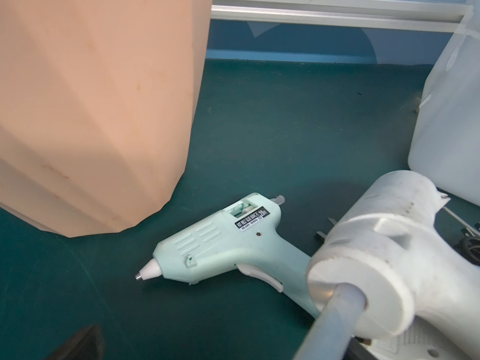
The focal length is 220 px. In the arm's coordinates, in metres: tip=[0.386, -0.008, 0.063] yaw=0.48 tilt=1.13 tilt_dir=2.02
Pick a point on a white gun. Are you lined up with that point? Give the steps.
White gun: pixel (399, 261)
Going straight down, the gripper lands at: (207, 345)
Error right in the image ≈ 0.065 m
Error up in the image ≈ 0.015 m
Image right, in the arm's axes = (cos(yaw), sin(yaw)) = (cos(0.48), sin(0.48)) = (0.887, 0.462)
Image up, in the arm's axes = (-sin(yaw), cos(yaw)) = (-0.462, 0.887)
Move = error right · image right + error up · image up = 0.065 · (0.887, 0.462) + 0.015 · (-0.462, 0.887) = (0.051, 0.043) m
New position = tip + move = (0.386, -0.008) + (0.051, 0.043) = (0.437, 0.035) m
Distance to move = √(0.051² + 0.043²) = 0.067 m
Lined up (within 0.02 m)? 0.067 ≥ 0.02, so no
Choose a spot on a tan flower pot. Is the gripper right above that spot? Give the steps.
Tan flower pot: pixel (35, 87)
Going straight down, the gripper lands at: (207, 345)
Error right in the image ≈ -0.055 m
Error up in the image ≈ 0.044 m
Image right, in the arm's axes = (cos(yaw), sin(yaw)) = (cos(0.48), sin(0.48)) = (0.887, 0.462)
Image up, in the arm's axes = (-sin(yaw), cos(yaw)) = (-0.462, 0.887)
Move = error right · image right + error up · image up = -0.055 · (0.887, 0.462) + 0.044 · (-0.462, 0.887) = (-0.069, 0.014) m
New position = tip + move = (0.386, -0.008) + (-0.069, 0.014) = (0.317, 0.006) m
Distance to move = √((-0.069)² + 0.014²) = 0.070 m
Lined up (within 0.02 m)? 0.070 ≥ 0.02, so no
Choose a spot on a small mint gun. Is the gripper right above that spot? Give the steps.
Small mint gun: pixel (225, 239)
Going straight down, the gripper lands at: (207, 345)
Error right in the image ≈ 0.010 m
Error up in the image ≈ 0.052 m
Image right, in the arm's axes = (cos(yaw), sin(yaw)) = (cos(0.48), sin(0.48)) = (0.887, 0.462)
Image up, in the arm's axes = (-sin(yaw), cos(yaw)) = (-0.462, 0.887)
Move = error right · image right + error up · image up = 0.010 · (0.887, 0.462) + 0.052 · (-0.462, 0.887) = (-0.015, 0.051) m
New position = tip + move = (0.386, -0.008) + (-0.015, 0.051) = (0.371, 0.043) m
Distance to move = √((-0.015)² + 0.051²) = 0.053 m
Lined up (within 0.02 m)? 0.053 ≥ 0.02, so no
